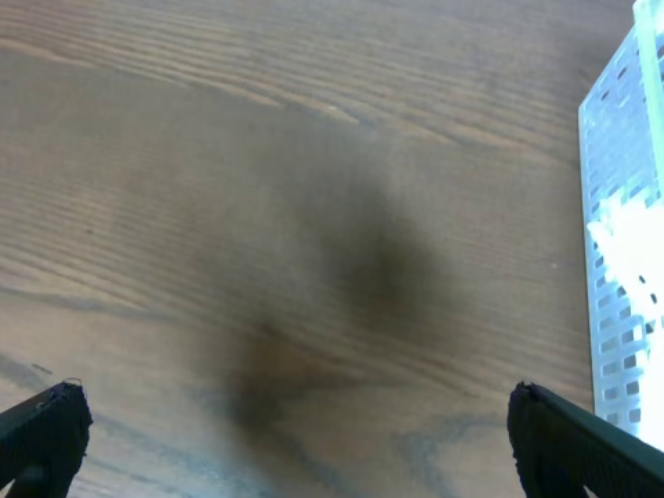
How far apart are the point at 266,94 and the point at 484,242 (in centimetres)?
19.7

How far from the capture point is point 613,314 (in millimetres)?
264

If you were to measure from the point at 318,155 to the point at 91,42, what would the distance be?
0.223 meters

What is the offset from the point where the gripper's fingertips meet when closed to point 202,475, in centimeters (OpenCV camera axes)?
(-6.0, 8.7, 13.9)

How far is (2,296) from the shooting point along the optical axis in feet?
0.866

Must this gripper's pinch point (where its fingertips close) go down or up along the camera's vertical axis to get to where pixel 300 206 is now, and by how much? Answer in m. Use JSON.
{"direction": "up", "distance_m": 0.063}

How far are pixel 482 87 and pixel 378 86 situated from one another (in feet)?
0.275

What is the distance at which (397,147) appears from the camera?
338 mm

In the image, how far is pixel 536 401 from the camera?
0.089 meters

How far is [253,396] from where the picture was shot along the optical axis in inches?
9.99

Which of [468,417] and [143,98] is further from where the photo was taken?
[143,98]

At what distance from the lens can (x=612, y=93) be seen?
0.314 meters

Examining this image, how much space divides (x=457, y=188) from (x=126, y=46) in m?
0.292

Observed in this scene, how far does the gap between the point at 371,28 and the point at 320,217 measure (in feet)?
0.638

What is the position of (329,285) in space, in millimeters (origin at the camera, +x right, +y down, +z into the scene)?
(-2, 23, 286)

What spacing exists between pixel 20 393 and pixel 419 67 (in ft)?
1.205

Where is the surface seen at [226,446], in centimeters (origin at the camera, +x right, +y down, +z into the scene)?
(-5.8, 10.8, 24.1)

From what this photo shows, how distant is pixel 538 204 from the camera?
1.071 ft

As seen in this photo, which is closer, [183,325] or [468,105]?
[183,325]

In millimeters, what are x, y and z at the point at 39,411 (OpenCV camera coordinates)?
(-52, 29, 75)

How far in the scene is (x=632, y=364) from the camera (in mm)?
238

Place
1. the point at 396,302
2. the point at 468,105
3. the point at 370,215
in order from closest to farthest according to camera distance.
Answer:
the point at 396,302, the point at 370,215, the point at 468,105

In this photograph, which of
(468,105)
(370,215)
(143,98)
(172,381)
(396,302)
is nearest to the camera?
(172,381)

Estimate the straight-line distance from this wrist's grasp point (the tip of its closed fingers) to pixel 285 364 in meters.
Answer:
0.173

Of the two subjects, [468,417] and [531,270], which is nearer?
[468,417]

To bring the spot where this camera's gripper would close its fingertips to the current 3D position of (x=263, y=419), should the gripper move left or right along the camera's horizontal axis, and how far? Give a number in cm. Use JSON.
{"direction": "left", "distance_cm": 3.0}

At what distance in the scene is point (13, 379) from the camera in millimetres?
244
